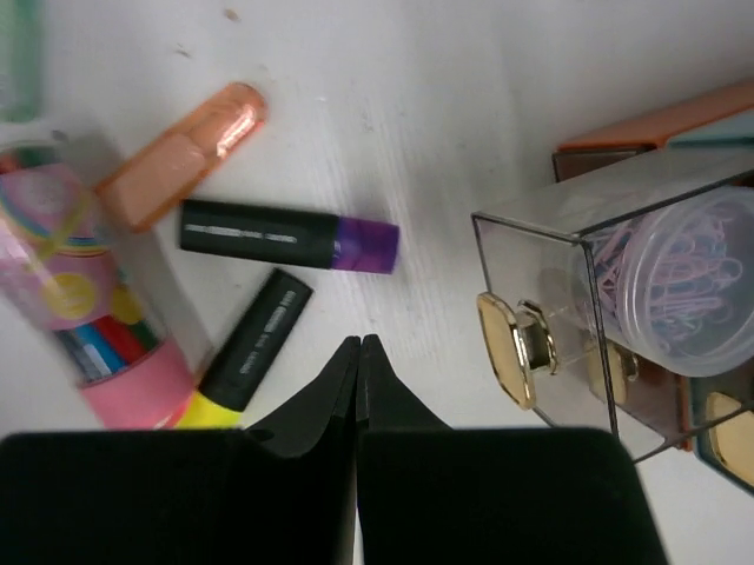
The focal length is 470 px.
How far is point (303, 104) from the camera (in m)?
0.222
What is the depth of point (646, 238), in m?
0.141
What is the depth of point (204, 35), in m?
0.205
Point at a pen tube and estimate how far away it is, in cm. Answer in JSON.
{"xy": [244, 358], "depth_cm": 23.0}
